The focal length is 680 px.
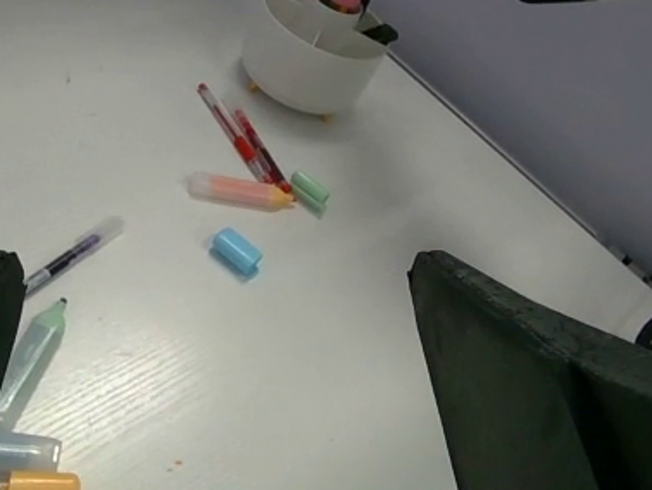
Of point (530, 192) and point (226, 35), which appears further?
point (530, 192)

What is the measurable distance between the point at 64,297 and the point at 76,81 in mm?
252

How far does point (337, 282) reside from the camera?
60.6 cm

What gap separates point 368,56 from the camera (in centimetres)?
73.0

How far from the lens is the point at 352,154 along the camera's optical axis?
740 millimetres

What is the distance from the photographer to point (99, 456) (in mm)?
418

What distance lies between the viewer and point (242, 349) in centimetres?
51.7

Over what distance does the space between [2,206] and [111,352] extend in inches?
5.85

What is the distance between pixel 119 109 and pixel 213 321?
0.793 feet

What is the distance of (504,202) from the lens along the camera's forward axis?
80.5 centimetres

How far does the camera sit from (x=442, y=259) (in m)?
0.135

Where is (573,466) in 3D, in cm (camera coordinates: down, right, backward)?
(2.5, 2.8, -8.3)

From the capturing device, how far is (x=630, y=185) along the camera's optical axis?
0.852 metres

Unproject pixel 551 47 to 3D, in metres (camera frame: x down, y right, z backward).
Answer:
(-0.244, 0.275, -0.850)

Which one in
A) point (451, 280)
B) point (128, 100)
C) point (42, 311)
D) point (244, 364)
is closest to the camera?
point (451, 280)

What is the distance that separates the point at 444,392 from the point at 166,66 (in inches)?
25.12

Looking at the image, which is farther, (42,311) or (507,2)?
(507,2)

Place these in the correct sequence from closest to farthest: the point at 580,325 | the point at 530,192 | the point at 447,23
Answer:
1. the point at 580,325
2. the point at 530,192
3. the point at 447,23

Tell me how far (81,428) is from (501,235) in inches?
19.48

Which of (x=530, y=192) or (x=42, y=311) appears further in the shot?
(x=530, y=192)

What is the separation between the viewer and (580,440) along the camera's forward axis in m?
0.081

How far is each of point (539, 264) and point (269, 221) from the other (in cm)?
31.0

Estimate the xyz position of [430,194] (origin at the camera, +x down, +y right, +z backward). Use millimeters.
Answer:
(-56, 112, -753)
